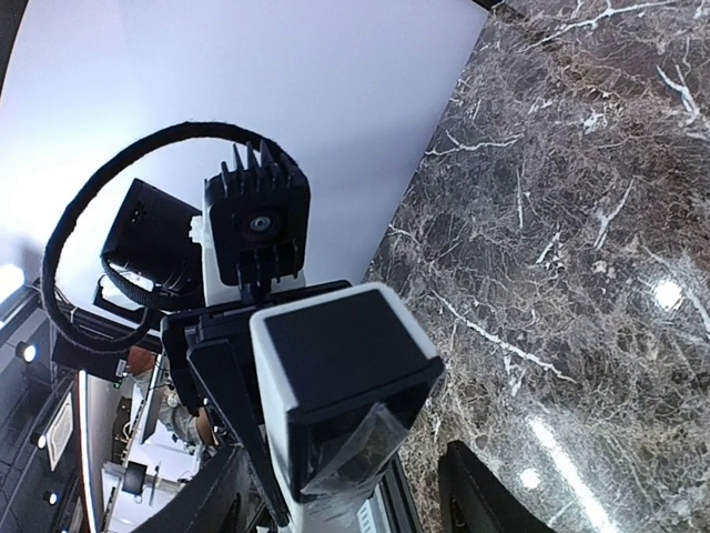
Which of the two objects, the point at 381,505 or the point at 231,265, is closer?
the point at 231,265

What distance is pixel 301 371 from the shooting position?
6.1 centimetres

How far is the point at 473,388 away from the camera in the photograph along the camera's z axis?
378mm

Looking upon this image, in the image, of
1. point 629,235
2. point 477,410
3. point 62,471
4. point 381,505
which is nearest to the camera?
point 629,235

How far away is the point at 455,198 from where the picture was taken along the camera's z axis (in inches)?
21.45

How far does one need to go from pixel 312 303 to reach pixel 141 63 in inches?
30.39

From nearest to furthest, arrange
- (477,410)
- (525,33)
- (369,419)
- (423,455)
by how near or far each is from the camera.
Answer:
(369,419), (477,410), (423,455), (525,33)

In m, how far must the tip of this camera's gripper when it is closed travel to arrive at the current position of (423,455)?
0.373

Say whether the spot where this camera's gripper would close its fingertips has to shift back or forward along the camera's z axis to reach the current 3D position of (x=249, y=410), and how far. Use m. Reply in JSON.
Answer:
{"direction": "forward", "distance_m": 0.042}

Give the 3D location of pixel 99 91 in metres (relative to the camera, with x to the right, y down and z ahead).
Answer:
(-0.496, -0.355, 0.602)

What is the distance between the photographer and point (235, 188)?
11.9cm

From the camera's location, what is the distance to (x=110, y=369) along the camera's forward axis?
0.927m

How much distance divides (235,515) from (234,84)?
73.1 centimetres

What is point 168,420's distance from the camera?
1274mm

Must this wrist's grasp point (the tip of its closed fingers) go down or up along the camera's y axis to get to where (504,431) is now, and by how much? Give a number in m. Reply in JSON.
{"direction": "down", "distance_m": 0.102}

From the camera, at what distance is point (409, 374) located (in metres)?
0.063

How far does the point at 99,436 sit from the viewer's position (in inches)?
150.03

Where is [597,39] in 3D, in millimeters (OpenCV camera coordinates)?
(295, -266, 320)

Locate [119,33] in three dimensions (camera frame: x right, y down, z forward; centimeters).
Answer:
(-44.6, -46.2, 56.4)

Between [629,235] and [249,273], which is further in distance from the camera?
[629,235]

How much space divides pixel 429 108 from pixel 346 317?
2.438ft

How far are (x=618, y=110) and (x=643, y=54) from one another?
70mm

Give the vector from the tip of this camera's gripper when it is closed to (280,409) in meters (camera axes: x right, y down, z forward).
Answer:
(-0.011, -0.028, -0.032)

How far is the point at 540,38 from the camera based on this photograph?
43.0cm

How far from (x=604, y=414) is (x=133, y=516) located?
3824 mm

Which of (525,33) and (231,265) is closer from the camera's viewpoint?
(231,265)

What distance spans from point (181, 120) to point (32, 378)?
4.097 metres
